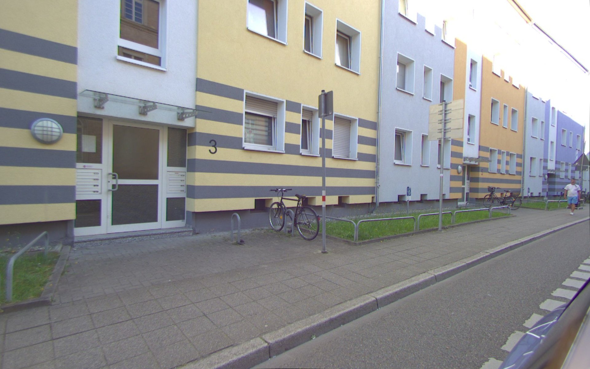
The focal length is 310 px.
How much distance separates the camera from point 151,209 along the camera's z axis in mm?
6341

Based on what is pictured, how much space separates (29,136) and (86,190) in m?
1.23

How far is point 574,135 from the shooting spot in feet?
90.5

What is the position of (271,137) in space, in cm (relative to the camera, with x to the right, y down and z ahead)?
(-55, -115, 845)

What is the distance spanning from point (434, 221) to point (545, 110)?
21.0 meters

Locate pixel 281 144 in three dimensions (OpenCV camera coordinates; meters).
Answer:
(-0.27, -0.95, 8.21)

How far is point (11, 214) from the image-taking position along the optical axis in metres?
4.62

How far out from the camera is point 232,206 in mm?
7146

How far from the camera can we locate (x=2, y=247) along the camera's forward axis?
4.64 meters

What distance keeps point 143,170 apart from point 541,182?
2706 cm

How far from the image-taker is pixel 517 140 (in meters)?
19.9

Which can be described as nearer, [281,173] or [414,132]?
[281,173]

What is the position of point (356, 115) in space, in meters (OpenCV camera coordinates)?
(2.18, -2.09, 10.08)

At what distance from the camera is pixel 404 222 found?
28.4 ft

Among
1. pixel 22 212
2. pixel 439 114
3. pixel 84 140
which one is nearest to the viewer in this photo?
pixel 22 212

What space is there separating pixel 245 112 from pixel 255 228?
2.86 m

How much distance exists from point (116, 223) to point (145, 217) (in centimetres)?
52

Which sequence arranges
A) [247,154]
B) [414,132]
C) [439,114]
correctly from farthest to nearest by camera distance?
[414,132], [439,114], [247,154]

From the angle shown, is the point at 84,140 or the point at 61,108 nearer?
the point at 61,108

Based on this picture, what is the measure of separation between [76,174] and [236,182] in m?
3.11

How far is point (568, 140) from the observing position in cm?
2650

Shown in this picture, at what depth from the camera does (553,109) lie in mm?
24141

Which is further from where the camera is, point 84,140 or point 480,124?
point 480,124
